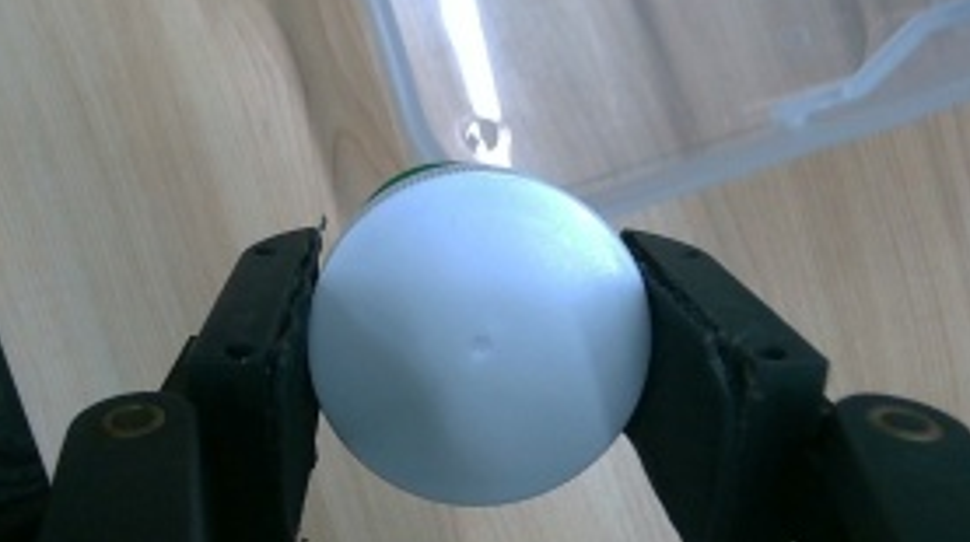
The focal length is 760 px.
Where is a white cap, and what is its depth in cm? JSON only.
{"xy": [481, 305], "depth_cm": 8.5}
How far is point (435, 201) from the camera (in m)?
0.09
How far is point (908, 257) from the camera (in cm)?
27.7
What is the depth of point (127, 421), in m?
0.07
